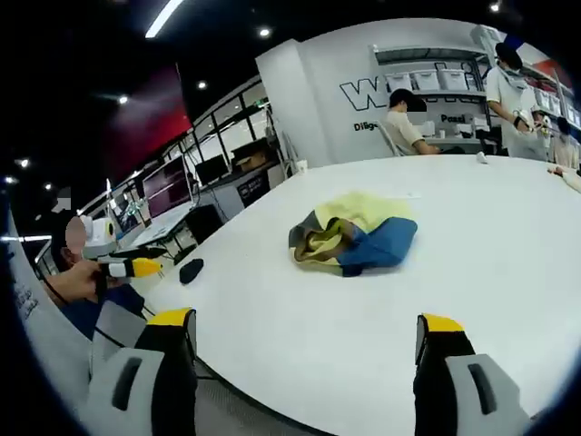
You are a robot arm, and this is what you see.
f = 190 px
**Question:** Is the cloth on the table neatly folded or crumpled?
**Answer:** Crumpled

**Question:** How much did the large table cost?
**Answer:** Can't tell from the photo

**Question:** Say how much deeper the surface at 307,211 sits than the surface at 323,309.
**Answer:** The gap is 35.9 centimeters.

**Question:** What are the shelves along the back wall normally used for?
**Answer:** They are normally used for storing and organizing things.

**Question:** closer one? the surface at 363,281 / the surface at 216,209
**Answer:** The surface at 363,281 is closest.

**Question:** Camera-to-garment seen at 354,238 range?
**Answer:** 32.7 centimeters or so.

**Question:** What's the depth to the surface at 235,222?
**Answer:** 76.4 centimeters from the camera.

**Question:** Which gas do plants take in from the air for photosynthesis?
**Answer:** Carbon dioxide

